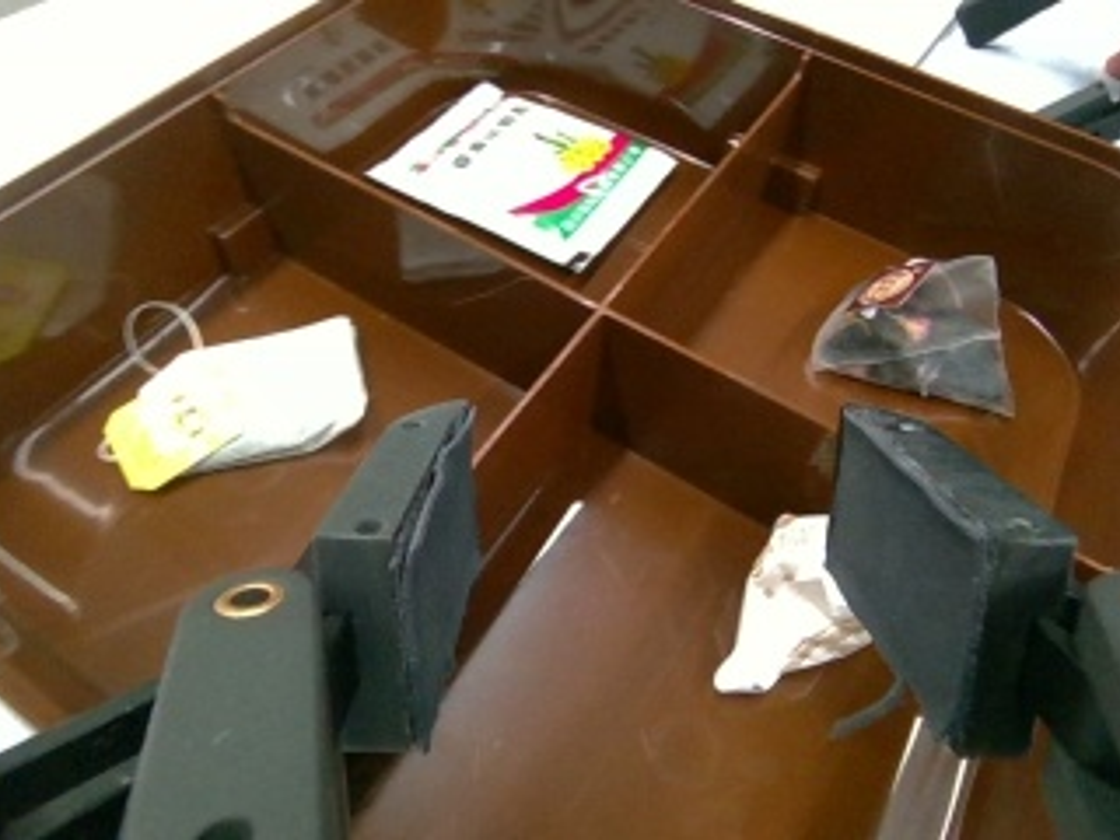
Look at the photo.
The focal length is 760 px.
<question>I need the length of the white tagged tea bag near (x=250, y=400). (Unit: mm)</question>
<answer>67</answer>
